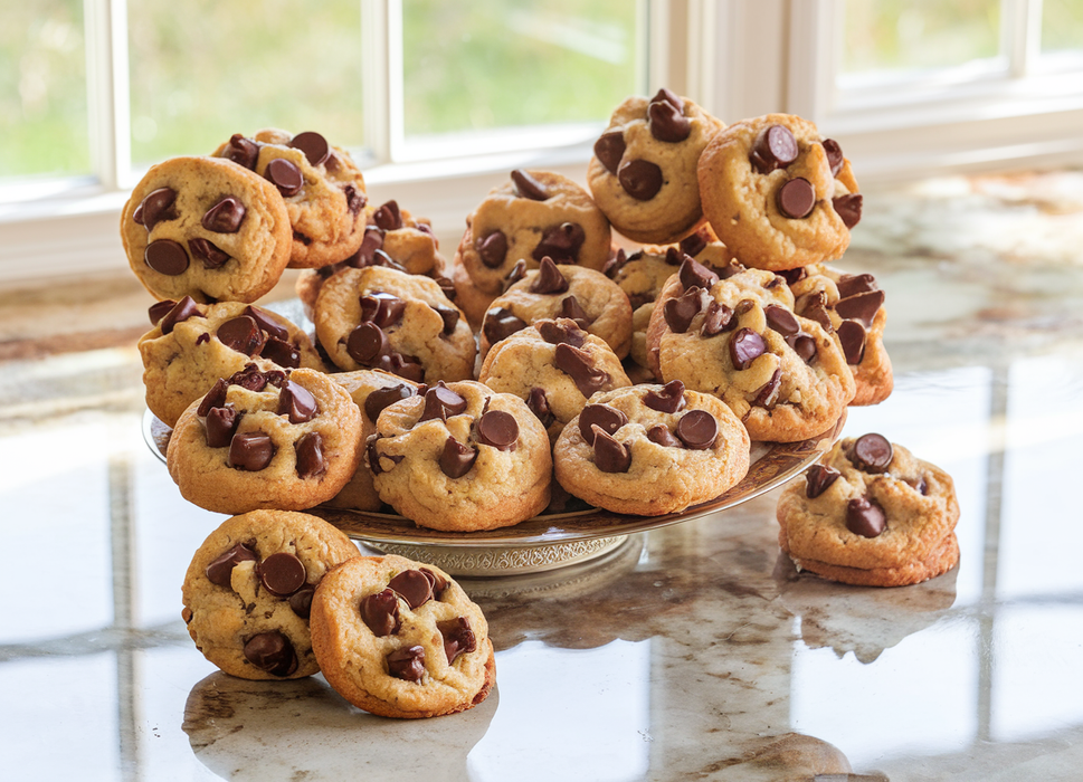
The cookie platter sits 0.67 metres from the camera.
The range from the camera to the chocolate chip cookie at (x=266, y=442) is 0.67 metres.
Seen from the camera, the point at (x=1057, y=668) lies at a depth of 0.68 metres.
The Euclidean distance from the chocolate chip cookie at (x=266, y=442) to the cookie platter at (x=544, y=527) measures 0.09 metres.
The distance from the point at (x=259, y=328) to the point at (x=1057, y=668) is 0.30 metres.
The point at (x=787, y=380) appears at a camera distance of 0.72 metres.
